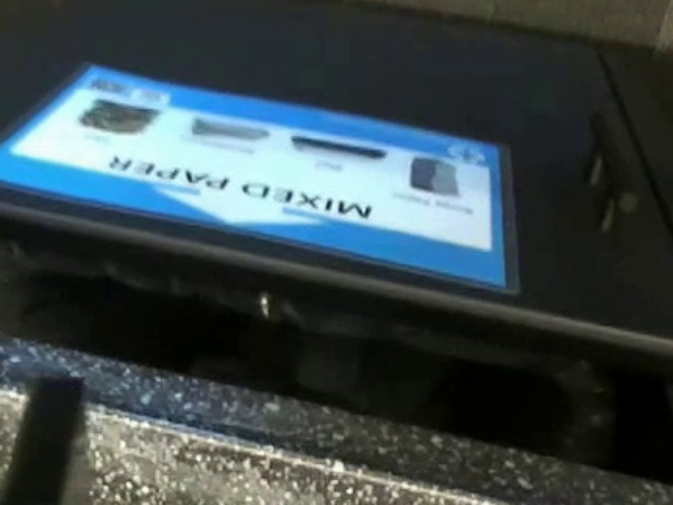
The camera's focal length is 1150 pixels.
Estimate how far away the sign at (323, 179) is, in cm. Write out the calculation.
True size: about 29.0 cm
Edge pixels: (26, 118), (511, 219)
Size in the image = sqrt((511 - 26)^2 + (219 - 118)^2) = 495 px
Depth = focal length * true size / size in the image = 1150 * 29.0 / 495 = 67.4 cm
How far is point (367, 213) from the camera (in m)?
0.620
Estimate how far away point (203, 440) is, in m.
0.391
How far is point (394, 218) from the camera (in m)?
0.620
